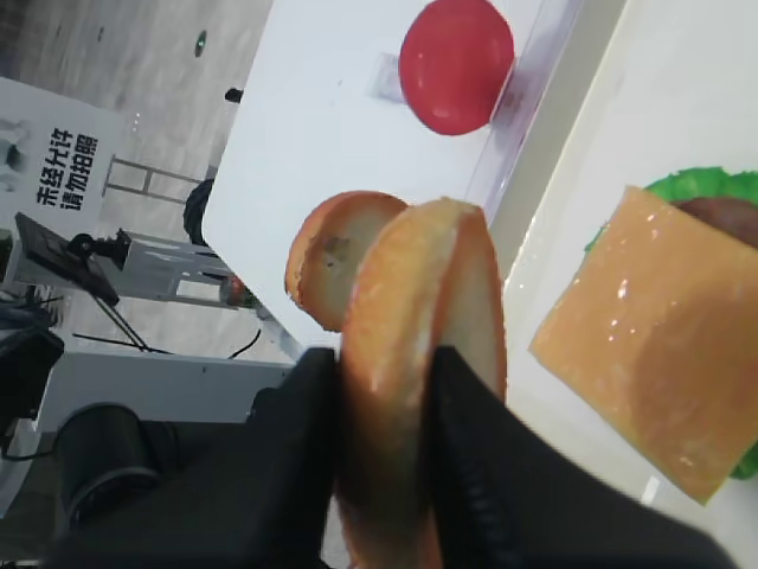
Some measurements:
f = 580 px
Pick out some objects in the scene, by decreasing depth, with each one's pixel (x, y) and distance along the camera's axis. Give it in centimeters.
- white sign: [57, 153], 237.3 cm
- black monitor: [40, 244], 105.1 cm
- white tray: [313, 123], 56.1 cm
- red round object: [456, 58], 33.5 cm
- white tray: [675, 87], 28.9 cm
- green lettuce: [688, 184], 25.0 cm
- cheese slice: [656, 328], 21.8 cm

